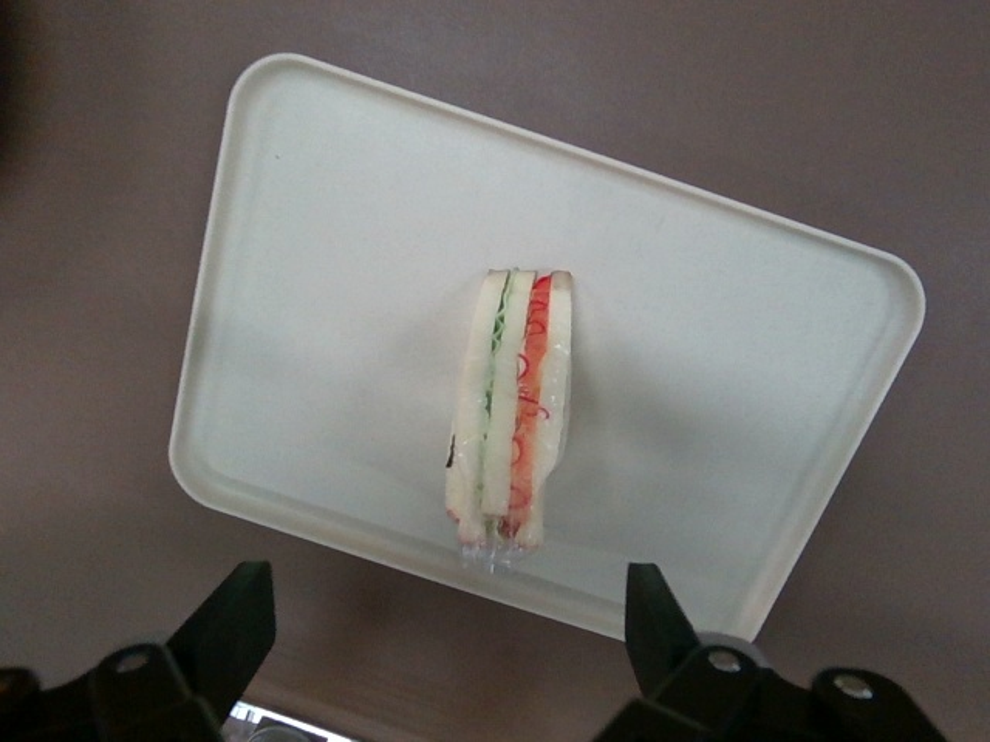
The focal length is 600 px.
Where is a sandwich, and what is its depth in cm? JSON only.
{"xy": [514, 402], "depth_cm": 28.0}
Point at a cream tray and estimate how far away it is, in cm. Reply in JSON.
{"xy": [310, 309], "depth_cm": 34.3}
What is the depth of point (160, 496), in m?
0.385
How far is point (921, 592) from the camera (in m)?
0.361
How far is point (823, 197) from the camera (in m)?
0.306
